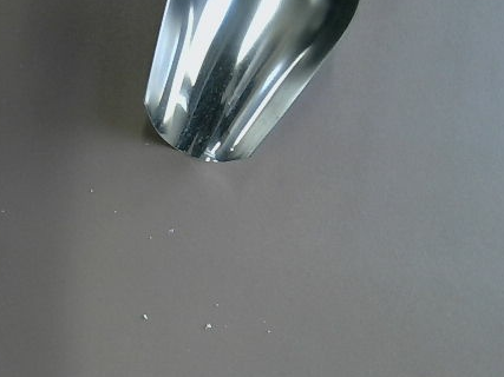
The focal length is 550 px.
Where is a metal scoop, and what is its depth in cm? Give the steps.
Position in the image: (250, 26)
Edges: (161, 30), (319, 66)
Size in pixels = √((319 - 161)² + (66 - 30)²) = 162 px
Real size ≈ 8.9 cm
Distance = focal length · real size / size in pixels = 550 · 8.9 / 162 = 30.2 cm
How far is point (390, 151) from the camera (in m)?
0.338
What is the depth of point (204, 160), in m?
0.333
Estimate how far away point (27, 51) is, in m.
0.323
